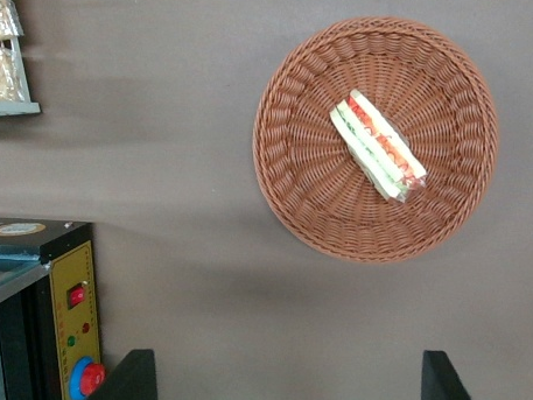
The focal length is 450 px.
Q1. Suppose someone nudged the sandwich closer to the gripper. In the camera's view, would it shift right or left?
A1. left

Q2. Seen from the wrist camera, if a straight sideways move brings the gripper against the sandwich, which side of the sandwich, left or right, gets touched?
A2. left

